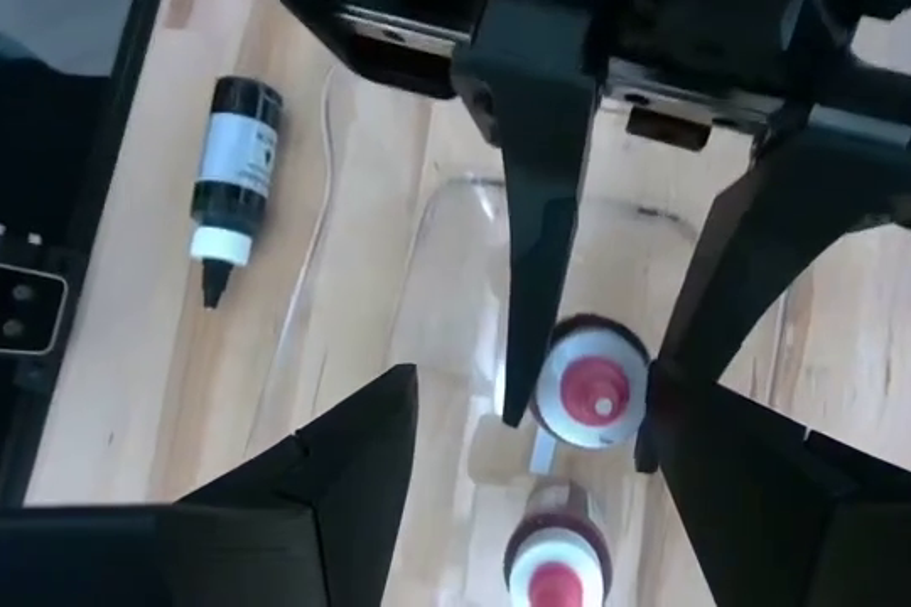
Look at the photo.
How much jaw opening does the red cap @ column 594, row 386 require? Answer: approximately 1.5 centimeters
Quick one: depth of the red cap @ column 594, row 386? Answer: approximately 12.1 centimeters
